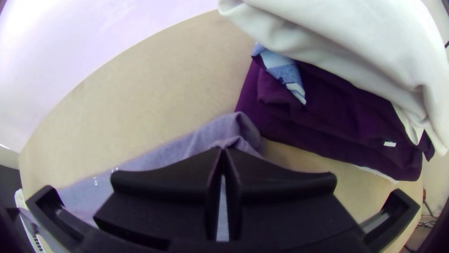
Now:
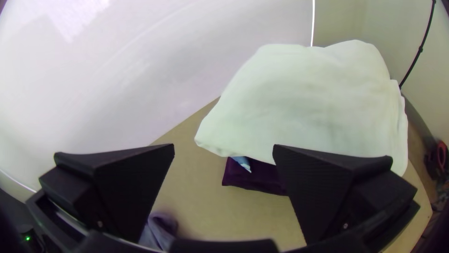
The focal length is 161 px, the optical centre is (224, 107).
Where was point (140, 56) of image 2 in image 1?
out of view
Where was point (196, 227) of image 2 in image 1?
hidden
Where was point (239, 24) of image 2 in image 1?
out of view
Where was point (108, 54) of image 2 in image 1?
out of view
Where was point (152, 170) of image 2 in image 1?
on the gripper
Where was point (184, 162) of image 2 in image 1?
[162, 82]
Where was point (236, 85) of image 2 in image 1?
out of view
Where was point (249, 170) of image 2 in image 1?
[303, 98]
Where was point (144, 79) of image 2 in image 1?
out of view
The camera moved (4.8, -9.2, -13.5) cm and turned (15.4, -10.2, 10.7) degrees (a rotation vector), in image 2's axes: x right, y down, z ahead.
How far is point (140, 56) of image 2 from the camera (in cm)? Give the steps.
Same point in image 1: out of view, so can't triangulate
Depth ≈ 36.4 cm
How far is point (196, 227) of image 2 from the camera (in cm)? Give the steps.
Same point in image 1: hidden, so can't triangulate
Depth ≈ 26.3 cm
